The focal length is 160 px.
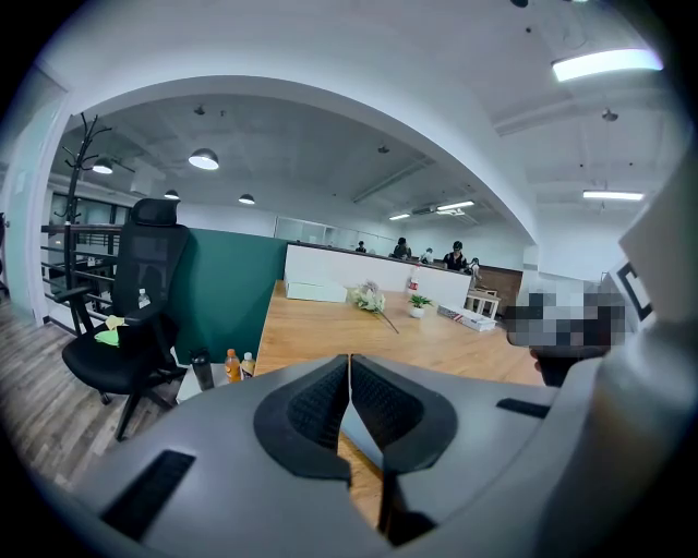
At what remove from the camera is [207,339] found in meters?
0.800

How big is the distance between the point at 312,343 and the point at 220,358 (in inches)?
37.69

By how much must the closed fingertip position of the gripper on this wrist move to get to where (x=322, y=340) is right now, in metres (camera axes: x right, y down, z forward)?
(-0.064, 0.095, 0.251)

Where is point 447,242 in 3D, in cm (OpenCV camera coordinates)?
(358.6, -119.7, 526.1)

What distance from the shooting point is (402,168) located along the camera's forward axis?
3.568 metres

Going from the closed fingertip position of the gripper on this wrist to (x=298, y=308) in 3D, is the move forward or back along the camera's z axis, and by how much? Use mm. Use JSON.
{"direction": "forward", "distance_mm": 408}

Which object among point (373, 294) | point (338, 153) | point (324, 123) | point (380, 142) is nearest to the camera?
point (373, 294)

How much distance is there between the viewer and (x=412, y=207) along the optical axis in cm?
543.0

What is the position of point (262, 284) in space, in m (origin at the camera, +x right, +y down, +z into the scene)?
(-0.488, 0.052, 0.896)

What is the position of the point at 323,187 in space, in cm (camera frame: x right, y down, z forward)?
(-78.7, -300.8, 519.8)

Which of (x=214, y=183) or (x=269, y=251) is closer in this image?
(x=269, y=251)

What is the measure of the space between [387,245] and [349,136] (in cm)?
376.2

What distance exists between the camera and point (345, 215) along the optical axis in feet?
18.291

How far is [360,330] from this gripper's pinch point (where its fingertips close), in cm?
35.2

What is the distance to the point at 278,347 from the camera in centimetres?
30.4

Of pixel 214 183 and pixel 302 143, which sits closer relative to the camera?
pixel 302 143

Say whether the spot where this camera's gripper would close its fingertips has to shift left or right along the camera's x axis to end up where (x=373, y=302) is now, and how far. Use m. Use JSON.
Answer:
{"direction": "right", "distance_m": 0.092}

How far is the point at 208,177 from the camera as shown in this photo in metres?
3.679

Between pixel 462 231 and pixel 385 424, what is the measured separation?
6.517 meters

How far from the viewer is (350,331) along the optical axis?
0.428 m

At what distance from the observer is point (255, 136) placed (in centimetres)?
261.1

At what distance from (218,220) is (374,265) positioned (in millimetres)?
5296

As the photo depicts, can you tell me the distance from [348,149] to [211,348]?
413.1cm

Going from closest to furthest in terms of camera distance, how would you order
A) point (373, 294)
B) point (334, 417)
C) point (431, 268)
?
point (334, 417) < point (373, 294) < point (431, 268)

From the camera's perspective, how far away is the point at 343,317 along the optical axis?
0.517 meters

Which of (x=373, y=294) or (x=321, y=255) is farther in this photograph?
(x=321, y=255)

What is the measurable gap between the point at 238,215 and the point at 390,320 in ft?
18.023
